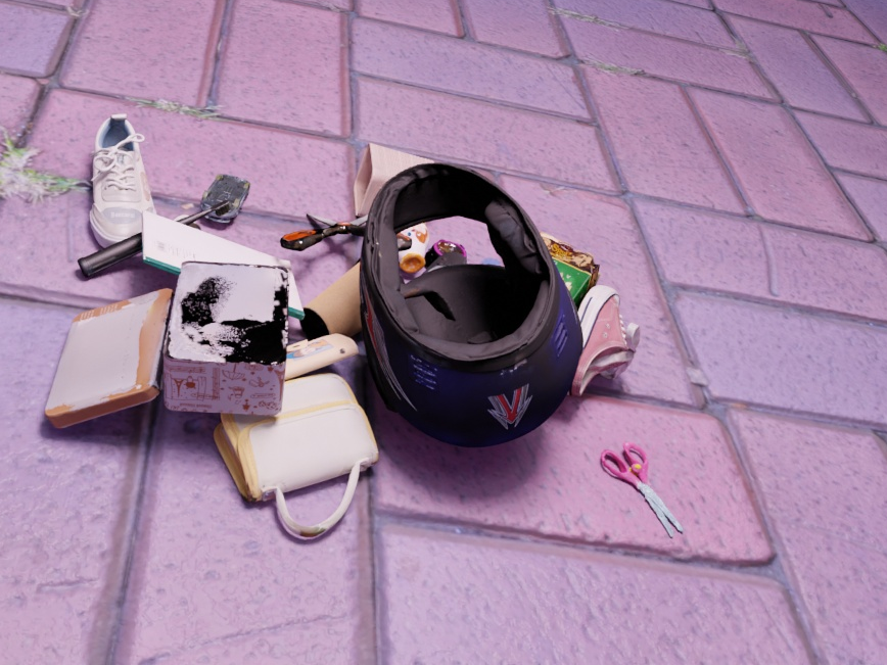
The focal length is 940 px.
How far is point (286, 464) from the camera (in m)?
0.997
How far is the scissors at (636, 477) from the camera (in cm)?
113.2
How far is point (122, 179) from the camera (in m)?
1.248
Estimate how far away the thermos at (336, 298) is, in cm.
121.5
